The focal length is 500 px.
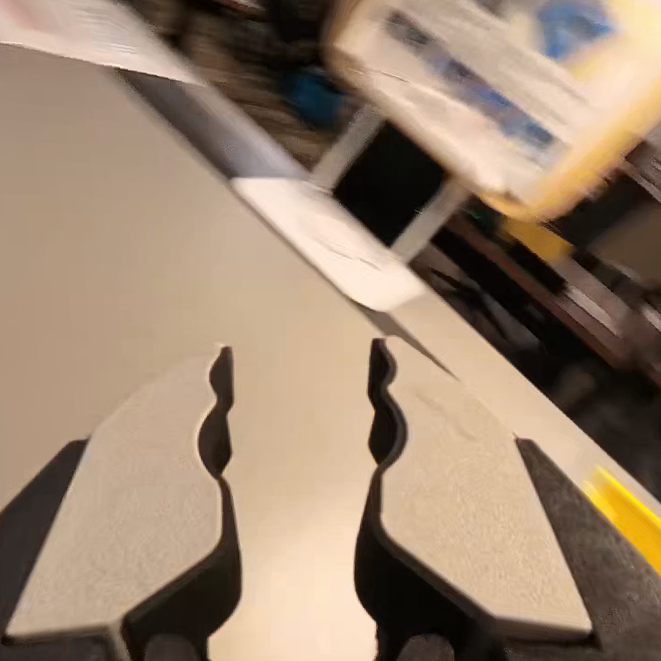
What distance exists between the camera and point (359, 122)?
66.2 centimetres

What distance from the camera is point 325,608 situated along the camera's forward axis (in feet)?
0.903

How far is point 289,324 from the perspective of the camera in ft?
1.522

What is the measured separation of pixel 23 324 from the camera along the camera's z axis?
0.306 m

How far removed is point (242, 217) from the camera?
563 mm

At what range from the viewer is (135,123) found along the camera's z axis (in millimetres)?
590

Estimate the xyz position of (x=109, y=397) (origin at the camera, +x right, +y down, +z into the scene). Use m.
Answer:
(-0.139, 0.043, 0.300)

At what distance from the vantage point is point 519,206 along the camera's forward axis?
0.563 metres

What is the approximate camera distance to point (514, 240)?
5.601 ft

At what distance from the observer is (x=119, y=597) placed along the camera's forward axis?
0.061 m
